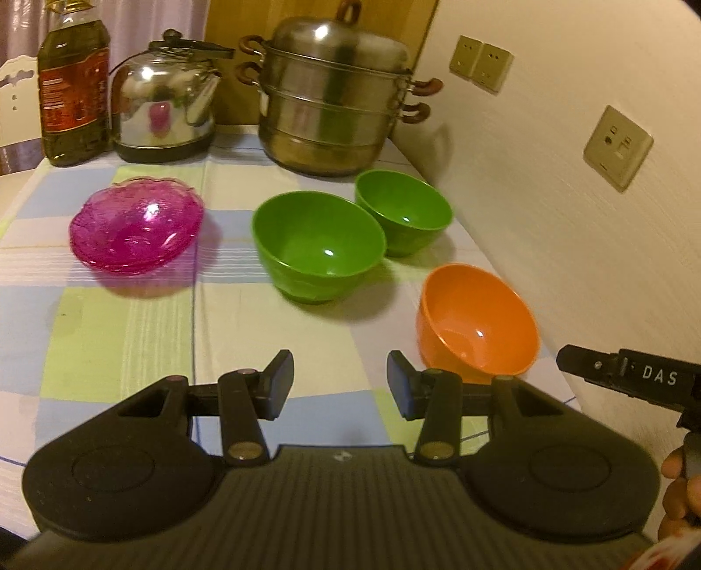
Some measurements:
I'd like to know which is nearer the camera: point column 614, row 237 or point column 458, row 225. Point column 614, row 237.
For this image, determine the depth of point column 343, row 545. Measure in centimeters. ~3.7 cm.
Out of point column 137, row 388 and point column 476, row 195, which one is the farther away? Point column 476, row 195.
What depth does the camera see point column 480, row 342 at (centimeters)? ~37.9 cm.
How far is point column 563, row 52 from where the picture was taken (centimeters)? ~32.5 cm.
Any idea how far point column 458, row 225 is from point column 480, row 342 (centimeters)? ~28.5 cm.
